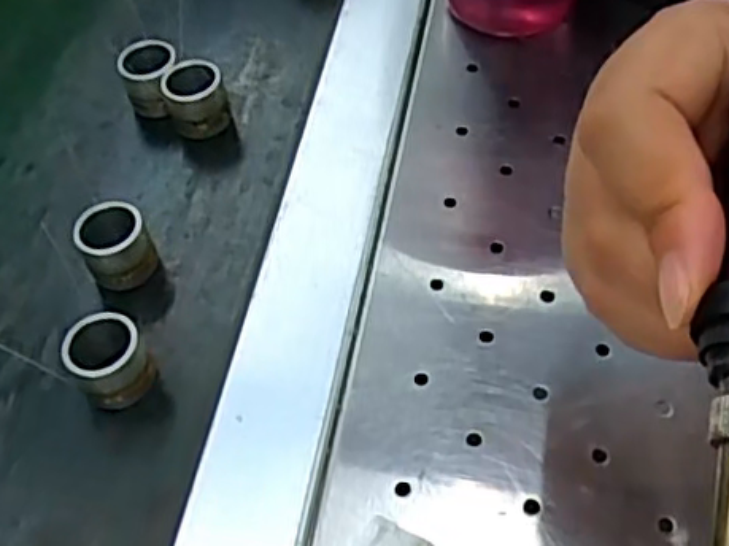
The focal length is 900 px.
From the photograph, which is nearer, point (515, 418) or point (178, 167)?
point (515, 418)

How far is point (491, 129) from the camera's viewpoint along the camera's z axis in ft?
1.20

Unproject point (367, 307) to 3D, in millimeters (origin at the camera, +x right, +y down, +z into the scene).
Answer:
(1, 12, 317)

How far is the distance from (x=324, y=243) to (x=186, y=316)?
0.188 feet

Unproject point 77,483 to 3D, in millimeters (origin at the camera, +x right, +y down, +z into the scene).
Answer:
(-93, 68, 297)

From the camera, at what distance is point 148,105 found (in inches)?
15.34

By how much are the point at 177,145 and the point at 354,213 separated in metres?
0.09

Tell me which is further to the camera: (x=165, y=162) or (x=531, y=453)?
(x=165, y=162)

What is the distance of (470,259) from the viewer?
328 mm

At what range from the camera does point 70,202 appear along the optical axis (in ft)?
1.21

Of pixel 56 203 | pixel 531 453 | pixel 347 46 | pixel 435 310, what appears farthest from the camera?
pixel 347 46

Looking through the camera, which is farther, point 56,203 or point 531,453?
point 56,203

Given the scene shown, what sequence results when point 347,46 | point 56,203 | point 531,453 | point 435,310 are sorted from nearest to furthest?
point 531,453 < point 435,310 < point 56,203 < point 347,46

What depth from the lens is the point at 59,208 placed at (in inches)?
14.45

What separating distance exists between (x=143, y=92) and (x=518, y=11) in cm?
17.0

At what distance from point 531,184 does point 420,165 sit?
44 mm

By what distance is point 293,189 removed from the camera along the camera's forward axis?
35.2 cm

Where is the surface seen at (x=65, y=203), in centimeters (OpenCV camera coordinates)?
(-12.0, -2.8, 36.9)

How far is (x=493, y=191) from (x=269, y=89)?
0.385 ft

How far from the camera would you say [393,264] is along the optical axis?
1.071 ft

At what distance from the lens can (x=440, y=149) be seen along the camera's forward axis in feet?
1.19

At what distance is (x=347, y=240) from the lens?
0.34 metres

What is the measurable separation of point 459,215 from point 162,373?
12.2cm
